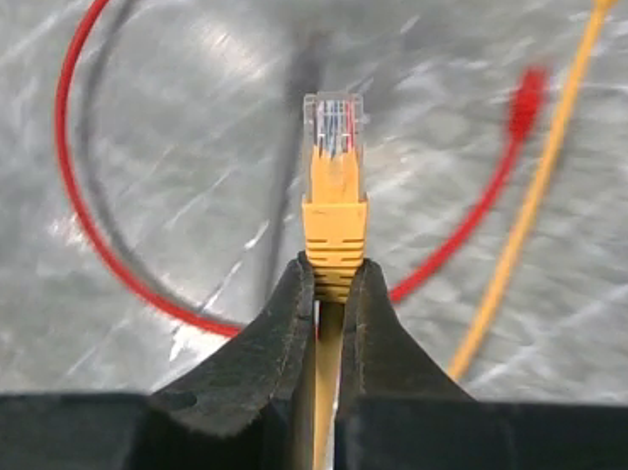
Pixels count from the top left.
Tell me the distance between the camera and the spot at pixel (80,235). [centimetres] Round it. Approximately 36 centimeters.
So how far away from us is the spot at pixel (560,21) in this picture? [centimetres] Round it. Approximately 32 centimeters.
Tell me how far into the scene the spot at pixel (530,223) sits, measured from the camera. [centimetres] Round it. Approximately 32 centimeters.
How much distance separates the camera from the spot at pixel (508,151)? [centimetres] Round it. Approximately 32 centimeters.
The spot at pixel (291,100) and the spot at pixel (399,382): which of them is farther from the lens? The spot at pixel (291,100).
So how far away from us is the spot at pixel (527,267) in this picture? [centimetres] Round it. Approximately 32 centimeters.
